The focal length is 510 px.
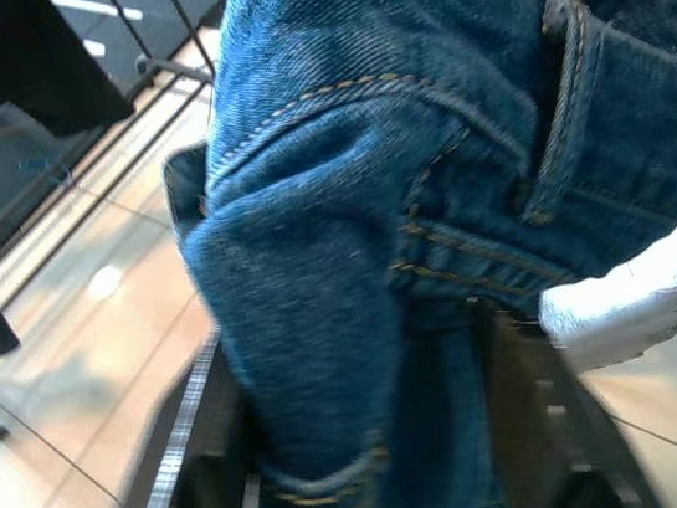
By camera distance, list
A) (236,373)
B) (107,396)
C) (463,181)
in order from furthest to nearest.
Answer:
(107,396), (463,181), (236,373)

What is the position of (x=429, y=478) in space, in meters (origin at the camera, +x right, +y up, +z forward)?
(0.018, -0.044, 0.101)

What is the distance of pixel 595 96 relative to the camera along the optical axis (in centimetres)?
10.3

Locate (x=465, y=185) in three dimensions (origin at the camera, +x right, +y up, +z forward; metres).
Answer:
(0.025, 0.013, 0.098)

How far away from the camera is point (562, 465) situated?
0.226ft

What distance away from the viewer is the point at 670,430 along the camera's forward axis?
838 millimetres

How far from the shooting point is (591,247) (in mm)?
120

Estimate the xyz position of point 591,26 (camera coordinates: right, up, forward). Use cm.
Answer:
(5.4, 4.8, 10.6)

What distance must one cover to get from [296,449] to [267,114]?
0.162ft

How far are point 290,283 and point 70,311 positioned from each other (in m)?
1.17

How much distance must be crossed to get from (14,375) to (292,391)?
1.19m

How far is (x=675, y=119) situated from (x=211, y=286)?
99 millimetres

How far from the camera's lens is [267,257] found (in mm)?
70

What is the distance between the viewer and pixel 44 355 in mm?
1047

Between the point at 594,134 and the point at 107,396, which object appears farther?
the point at 107,396

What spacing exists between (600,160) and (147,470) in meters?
0.10

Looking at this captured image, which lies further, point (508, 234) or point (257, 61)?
point (508, 234)

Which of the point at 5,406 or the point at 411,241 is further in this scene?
the point at 5,406

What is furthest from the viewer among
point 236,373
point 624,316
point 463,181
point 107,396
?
point 107,396

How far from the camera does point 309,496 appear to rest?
0.242 feet

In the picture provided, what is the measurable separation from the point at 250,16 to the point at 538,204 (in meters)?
0.07

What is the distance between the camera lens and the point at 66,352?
104.2 centimetres

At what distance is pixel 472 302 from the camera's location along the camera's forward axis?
0.331ft
